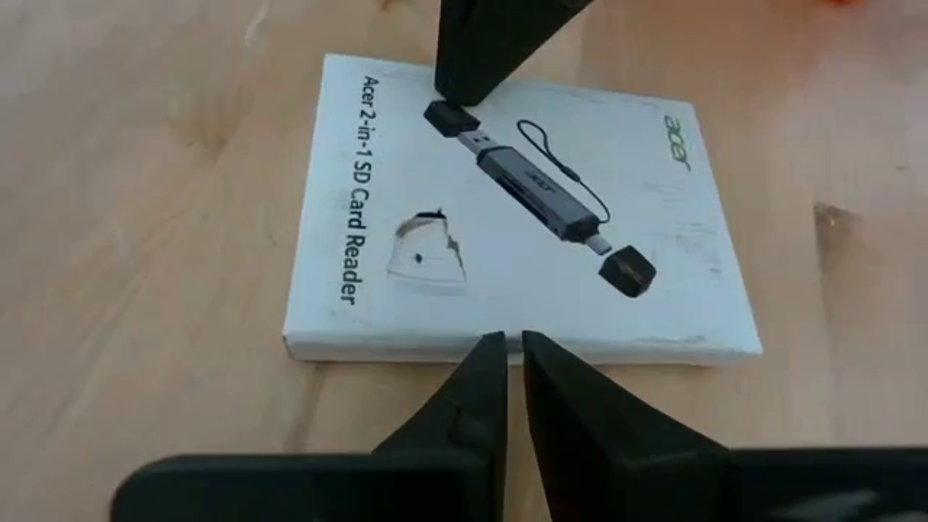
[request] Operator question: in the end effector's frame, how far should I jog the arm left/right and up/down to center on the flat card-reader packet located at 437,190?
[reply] Move the gripper 1.8 centimetres left and 3.3 centimetres up.
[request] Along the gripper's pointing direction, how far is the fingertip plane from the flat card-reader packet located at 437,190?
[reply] 2.0 centimetres.
